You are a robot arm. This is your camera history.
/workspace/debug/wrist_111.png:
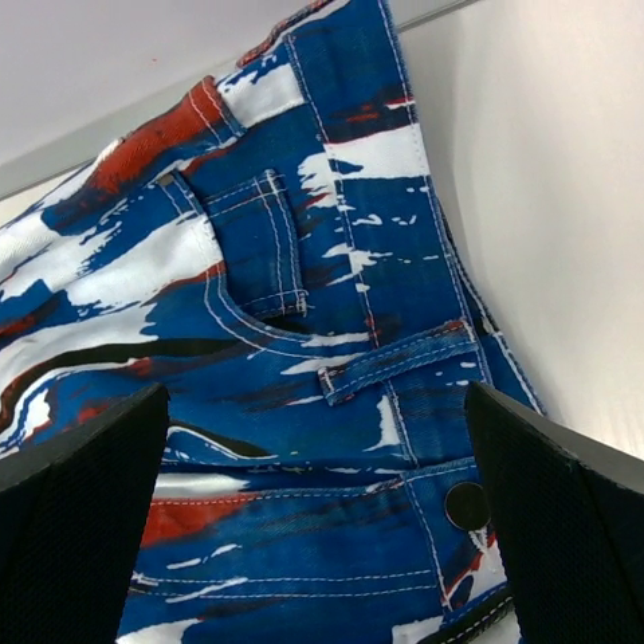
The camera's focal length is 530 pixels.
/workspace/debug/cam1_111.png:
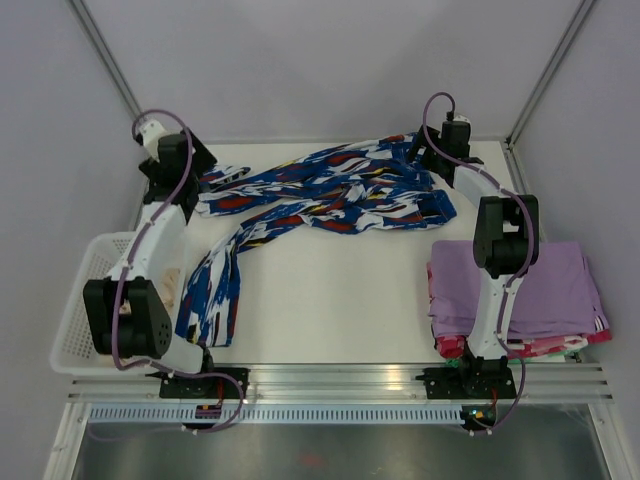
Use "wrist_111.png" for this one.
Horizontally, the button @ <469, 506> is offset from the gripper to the right.
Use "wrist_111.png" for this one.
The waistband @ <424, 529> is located 7.6cm from the end effector's fingertips.
